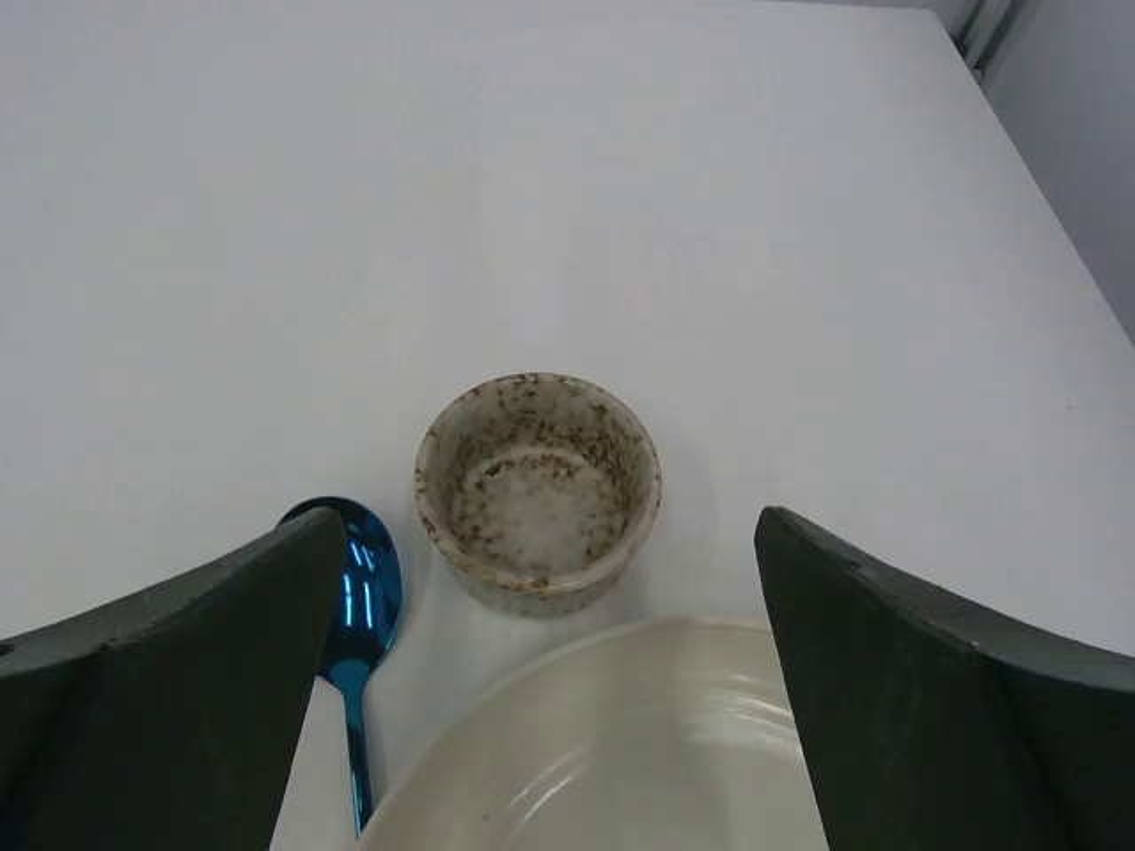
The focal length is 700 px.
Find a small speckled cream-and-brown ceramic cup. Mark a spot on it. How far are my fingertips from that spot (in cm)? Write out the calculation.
Where the fingertips would meet: at (549, 525), depth ≈ 14.9 cm
Small speckled cream-and-brown ceramic cup: at (538, 474), depth ≈ 23.4 cm
Forward = object depth - fingertip depth = 23.4 - 14.9 = 8.5 cm
Right of the fingertips ≈ -0.6 cm
Down from the fingertips ≈ -0.6 cm
Distance = √(forward² + right² + down²) = √(8.5² + (-0.6)² + (-0.6)²) = 8.5 cm
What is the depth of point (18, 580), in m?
0.210
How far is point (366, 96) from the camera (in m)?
0.355
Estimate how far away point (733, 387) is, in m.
0.272
